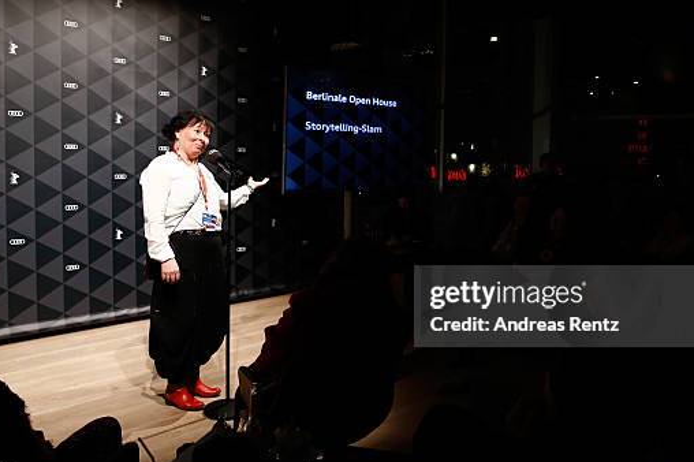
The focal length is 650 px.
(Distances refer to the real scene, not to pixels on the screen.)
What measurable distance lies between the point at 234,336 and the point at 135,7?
9.10 ft

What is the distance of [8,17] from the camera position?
176 inches

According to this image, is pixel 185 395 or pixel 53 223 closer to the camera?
pixel 185 395

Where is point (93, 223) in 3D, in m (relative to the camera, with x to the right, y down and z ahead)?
(-2.02, -0.06, 5.11)

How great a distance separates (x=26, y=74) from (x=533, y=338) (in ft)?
14.1

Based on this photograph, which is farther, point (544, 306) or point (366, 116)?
point (366, 116)

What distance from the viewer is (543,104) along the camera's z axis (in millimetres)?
8023

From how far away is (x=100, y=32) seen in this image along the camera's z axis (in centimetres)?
497

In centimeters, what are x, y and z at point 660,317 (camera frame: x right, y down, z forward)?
(194, 54, 405)

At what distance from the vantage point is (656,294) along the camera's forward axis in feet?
13.4

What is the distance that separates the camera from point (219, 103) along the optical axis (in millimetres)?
5889

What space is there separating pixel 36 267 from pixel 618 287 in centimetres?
417

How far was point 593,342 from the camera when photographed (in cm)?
445

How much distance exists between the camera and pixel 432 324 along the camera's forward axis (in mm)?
5263

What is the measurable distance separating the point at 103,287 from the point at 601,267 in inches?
150

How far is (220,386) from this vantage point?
13.2ft

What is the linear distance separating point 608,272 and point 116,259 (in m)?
3.78

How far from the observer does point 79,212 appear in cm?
501

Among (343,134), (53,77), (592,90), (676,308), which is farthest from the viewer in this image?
(592,90)

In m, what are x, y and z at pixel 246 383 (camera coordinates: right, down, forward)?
(-0.37, 0.56, 2.40)

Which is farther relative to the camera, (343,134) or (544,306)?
(343,134)

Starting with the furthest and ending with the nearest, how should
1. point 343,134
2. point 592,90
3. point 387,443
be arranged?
point 592,90 → point 343,134 → point 387,443

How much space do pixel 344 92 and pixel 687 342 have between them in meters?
3.68
